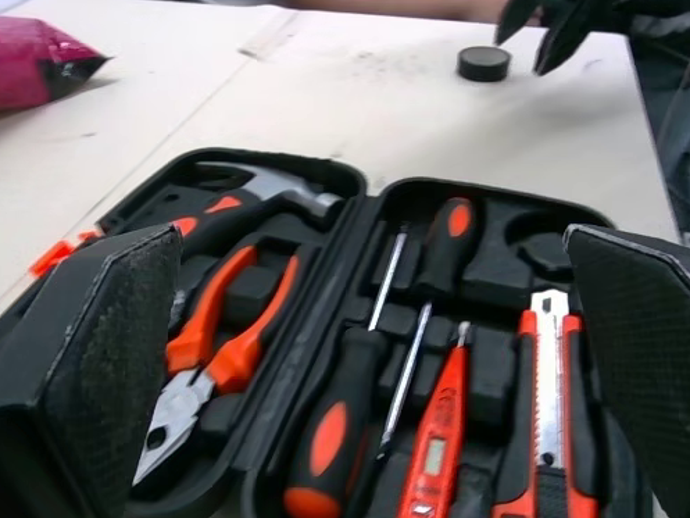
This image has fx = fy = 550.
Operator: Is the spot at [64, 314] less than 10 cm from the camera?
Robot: yes
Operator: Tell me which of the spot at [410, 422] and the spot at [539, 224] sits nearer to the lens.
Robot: The spot at [410, 422], I think.
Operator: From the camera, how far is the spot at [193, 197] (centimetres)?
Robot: Around 35.2 cm.
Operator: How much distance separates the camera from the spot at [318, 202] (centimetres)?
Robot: It's about 34.6 cm away.
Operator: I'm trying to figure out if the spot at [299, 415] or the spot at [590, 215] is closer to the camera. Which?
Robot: The spot at [299, 415] is the nearer one.
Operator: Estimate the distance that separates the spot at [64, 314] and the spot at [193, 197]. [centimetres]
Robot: That's roughly 30.0 cm.
